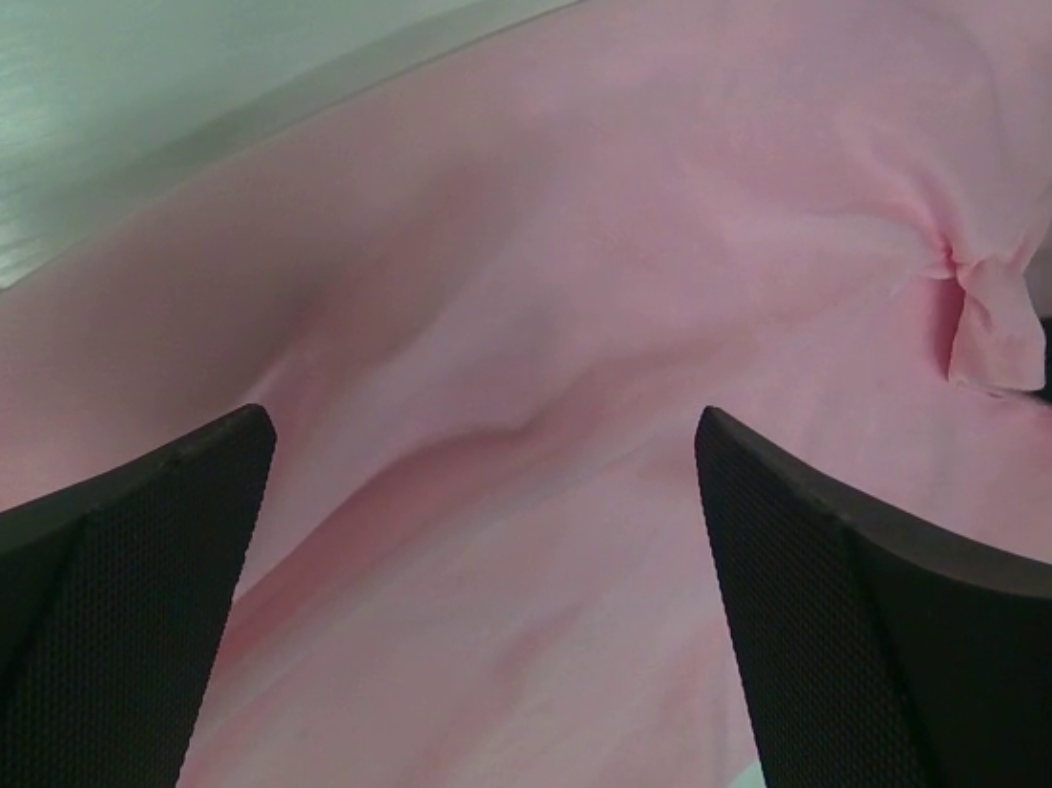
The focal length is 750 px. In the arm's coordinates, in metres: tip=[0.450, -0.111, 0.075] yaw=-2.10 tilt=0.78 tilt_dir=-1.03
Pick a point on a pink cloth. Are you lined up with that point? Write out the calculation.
Pink cloth: pixel (748, 184)
Where the gripper would land, going straight down: (391, 352)
Gap right in the image: about 0.118 m
Gap up in the image: about 0.044 m
Image right, in the arm's axes = (cos(yaw), sin(yaw)) = (cos(-2.10), sin(-2.10)) = (-0.505, -0.863)
Image up, in the arm's axes = (-sin(yaw), cos(yaw)) = (0.863, -0.505)
Move = gap right * image right + gap up * image up = 0.118 * (-0.505, -0.863) + 0.044 * (0.863, -0.505) = (-0.022, -0.124) m
Goal = tip + move = (0.450, -0.111) + (-0.022, -0.124) = (0.428, -0.235) m
Length of the move = sqrt((-0.022)^2 + (-0.124)^2) = 0.126 m
Lined up (within 0.02 m)? 0.126 >= 0.02, so no
